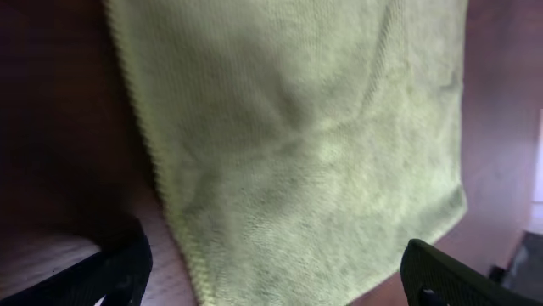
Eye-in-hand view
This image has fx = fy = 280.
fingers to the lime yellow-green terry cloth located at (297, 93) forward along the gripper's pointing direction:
6.2 cm
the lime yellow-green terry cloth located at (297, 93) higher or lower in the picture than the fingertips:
Higher
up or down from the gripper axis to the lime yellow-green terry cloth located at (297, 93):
Up
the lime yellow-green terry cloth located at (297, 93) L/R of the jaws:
Right
